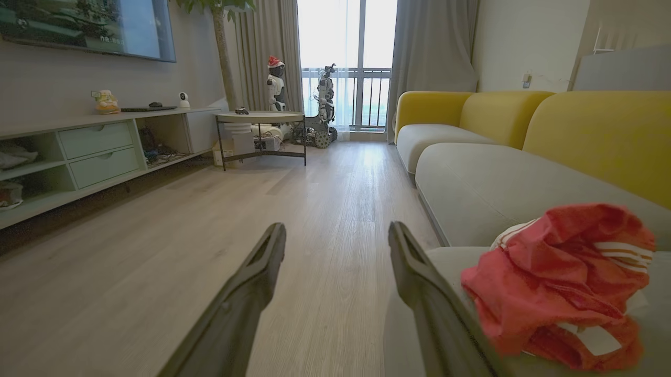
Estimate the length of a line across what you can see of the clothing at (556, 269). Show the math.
Physical span ≈ 15.0 cm
Opposite edges: (546, 358), (564, 206)
Span in the image = √((564 − 546)² + (358 − 206)²) = 153 px
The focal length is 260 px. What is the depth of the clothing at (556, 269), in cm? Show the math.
Depth = focal length × physical span ÷ span in the image = 260 × 15.0 ÷ 153 = 25.5 cm
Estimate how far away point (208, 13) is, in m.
2.852
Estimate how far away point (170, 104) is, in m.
2.358
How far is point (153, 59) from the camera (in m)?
2.119
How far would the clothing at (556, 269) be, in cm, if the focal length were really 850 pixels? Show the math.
Depth = focal length × physical span ÷ span in the image = 850 × 15.0 ÷ 153 = 83.3 cm
